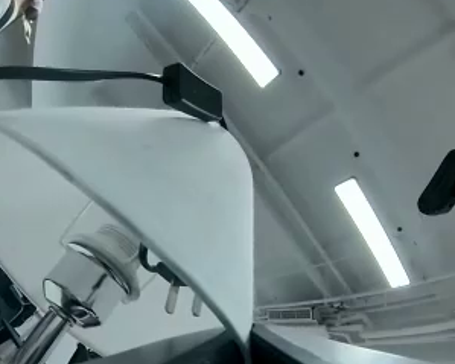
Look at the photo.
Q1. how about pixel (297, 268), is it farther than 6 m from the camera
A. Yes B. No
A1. B. No

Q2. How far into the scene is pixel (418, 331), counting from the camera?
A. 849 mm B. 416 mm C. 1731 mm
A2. C. 1731 mm

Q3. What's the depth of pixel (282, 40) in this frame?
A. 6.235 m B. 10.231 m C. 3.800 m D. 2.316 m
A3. D. 2.316 m

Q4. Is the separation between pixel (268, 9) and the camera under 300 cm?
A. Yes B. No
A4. A. Yes

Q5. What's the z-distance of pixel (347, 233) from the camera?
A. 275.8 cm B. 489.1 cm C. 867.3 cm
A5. A. 275.8 cm

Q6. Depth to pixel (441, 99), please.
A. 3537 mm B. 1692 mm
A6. B. 1692 mm

